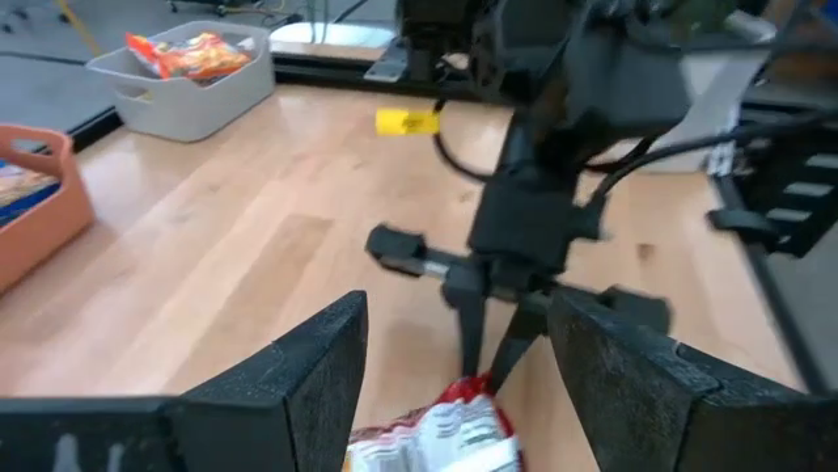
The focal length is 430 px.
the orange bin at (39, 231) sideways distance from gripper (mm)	330 to the left
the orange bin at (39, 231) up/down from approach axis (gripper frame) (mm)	58 down
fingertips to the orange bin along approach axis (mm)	234
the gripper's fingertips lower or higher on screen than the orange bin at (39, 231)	lower
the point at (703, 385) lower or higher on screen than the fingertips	lower
